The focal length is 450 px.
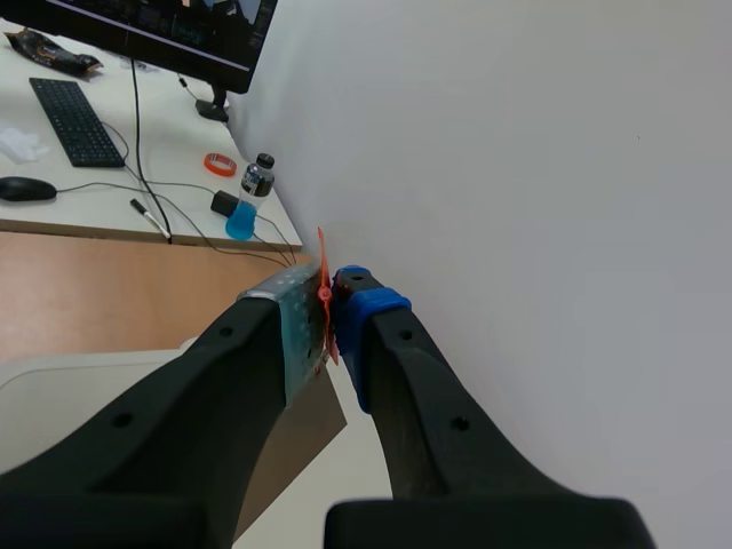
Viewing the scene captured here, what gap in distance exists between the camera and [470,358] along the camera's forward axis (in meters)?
0.80

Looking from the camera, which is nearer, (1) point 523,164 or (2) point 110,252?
(1) point 523,164

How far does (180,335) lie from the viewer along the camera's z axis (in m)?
0.83

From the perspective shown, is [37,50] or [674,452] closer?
[674,452]

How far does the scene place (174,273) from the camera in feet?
3.07

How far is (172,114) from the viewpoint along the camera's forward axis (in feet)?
4.65

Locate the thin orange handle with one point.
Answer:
[325,294]

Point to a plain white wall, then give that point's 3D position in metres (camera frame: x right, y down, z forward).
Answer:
[515,172], at (0.234, -0.164, 0.734)

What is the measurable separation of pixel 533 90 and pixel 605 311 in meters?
0.36

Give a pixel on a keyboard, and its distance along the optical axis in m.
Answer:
(70, 121), 1.117 m

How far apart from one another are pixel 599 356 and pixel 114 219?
3.162 feet

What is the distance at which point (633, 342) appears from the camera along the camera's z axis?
58.9 cm

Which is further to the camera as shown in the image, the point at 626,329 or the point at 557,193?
the point at 557,193

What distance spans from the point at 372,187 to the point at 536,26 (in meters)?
0.45

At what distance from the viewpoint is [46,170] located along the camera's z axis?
0.97 metres

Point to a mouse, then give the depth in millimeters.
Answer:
(26, 189), 879 millimeters

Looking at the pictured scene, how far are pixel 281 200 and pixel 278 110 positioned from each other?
0.929 feet

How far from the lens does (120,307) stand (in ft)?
2.67

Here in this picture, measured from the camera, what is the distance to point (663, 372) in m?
0.56

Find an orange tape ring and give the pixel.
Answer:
(221, 162)

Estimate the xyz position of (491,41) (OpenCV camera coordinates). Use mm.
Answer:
(207, -402, 774)

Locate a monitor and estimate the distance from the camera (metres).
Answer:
(149, 29), 1.155 metres

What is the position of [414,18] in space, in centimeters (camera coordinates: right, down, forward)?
(8.7, -52.4, 91.9)
